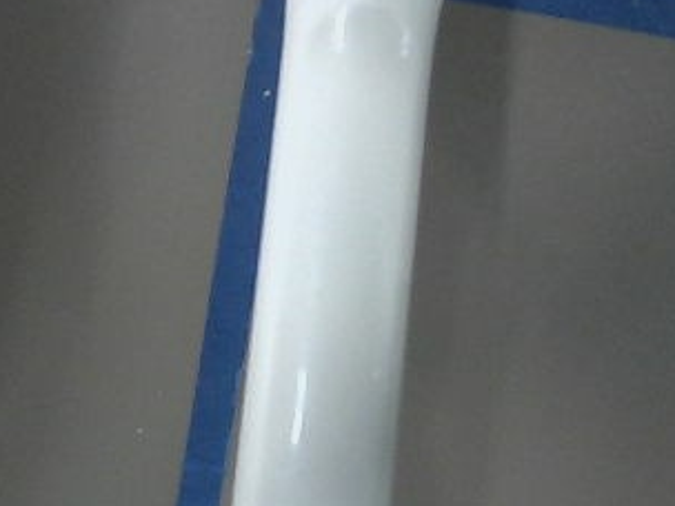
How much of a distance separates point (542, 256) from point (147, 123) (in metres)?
0.090

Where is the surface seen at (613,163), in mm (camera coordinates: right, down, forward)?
(58, -19, 219)

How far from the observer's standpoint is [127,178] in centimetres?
21.5

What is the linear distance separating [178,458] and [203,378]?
0.021m

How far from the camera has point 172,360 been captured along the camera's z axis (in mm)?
229

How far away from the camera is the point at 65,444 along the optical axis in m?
0.234

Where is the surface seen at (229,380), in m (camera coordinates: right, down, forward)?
(-0.024, 0.029, 0.231)

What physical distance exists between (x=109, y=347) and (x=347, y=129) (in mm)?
100

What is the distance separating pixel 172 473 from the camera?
0.238 metres

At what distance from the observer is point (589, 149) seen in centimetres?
21.8

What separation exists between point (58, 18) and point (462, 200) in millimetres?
92

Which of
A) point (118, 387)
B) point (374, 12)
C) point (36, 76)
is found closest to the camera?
point (374, 12)

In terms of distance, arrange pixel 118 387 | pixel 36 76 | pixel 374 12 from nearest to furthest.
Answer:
pixel 374 12, pixel 36 76, pixel 118 387

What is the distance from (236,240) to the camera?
0.220 meters

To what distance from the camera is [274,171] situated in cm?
15.7

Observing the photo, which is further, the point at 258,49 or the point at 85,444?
the point at 85,444

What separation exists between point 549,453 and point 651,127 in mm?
78

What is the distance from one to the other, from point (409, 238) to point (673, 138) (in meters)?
0.088

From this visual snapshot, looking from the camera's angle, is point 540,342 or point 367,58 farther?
point 540,342

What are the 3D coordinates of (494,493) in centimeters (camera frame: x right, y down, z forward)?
(3.6, 5.6, 24.4)

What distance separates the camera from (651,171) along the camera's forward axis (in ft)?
0.723

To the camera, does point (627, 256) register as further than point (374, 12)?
Yes

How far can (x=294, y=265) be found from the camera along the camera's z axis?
15.4 cm
